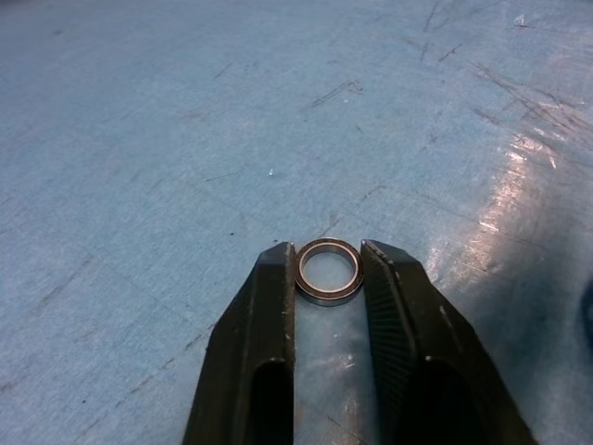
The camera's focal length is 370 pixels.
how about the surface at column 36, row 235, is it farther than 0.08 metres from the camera Yes.
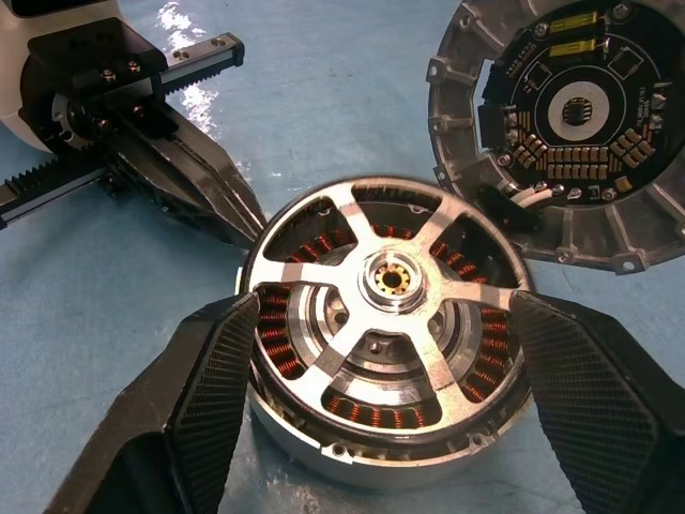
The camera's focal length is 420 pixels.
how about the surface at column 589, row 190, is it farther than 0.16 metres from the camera No.
